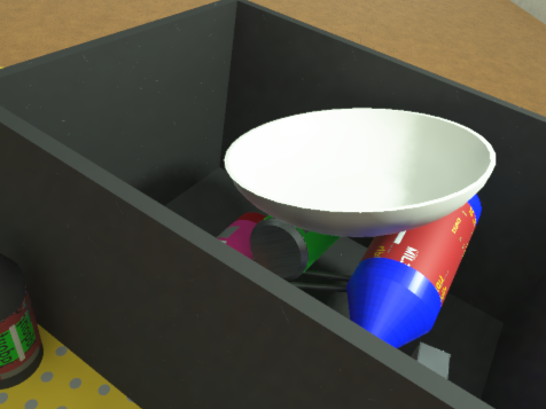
Seen from the camera, of the spot at (244, 245) and the spot at (319, 238) the further one is the spot at (244, 245).
The bowl at (359, 170) sits 41.9 centimetres from the camera.
The spot at (150, 408) is at a depth of 36.8 centimetres.
The camera is separated from the spot at (485, 251) by 47.2 centimetres.
Of the spot at (395, 359) and the spot at (329, 148), the one farther from the camera is the spot at (329, 148).
